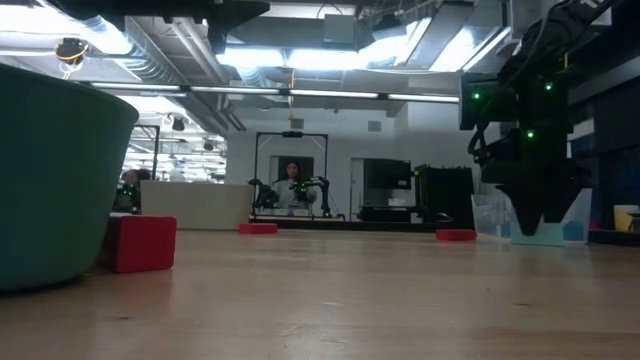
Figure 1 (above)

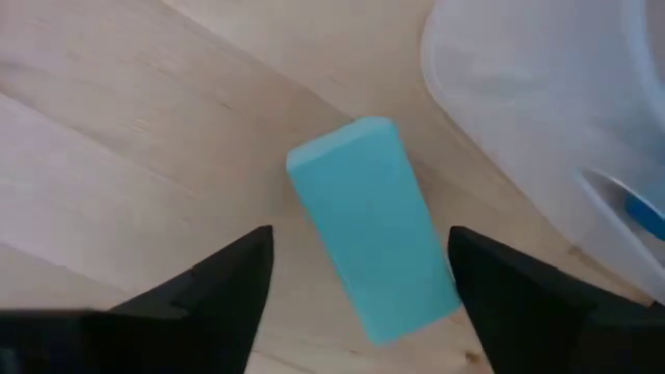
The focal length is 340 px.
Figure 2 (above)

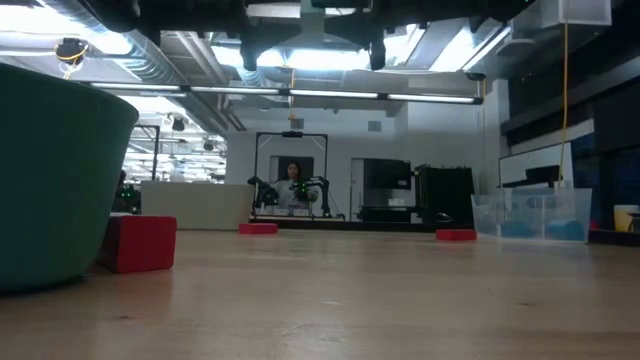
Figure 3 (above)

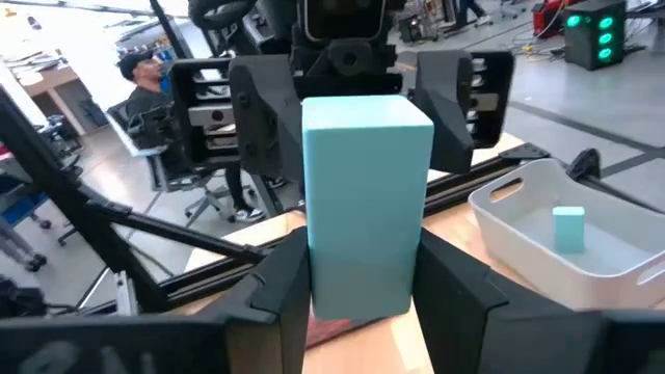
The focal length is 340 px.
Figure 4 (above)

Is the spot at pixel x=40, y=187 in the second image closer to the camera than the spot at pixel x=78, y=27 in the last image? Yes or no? Yes.
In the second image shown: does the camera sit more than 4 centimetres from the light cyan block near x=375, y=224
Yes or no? Yes.
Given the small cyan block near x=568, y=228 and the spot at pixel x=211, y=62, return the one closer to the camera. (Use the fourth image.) The spot at pixel x=211, y=62.
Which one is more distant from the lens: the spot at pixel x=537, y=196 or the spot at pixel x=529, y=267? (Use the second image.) The spot at pixel x=537, y=196.
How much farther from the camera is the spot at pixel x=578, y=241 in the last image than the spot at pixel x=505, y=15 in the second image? 28.9 centimetres.
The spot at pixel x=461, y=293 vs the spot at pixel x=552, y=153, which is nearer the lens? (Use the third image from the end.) The spot at pixel x=461, y=293.
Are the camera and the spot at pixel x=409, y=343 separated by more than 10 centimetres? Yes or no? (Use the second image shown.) Yes.
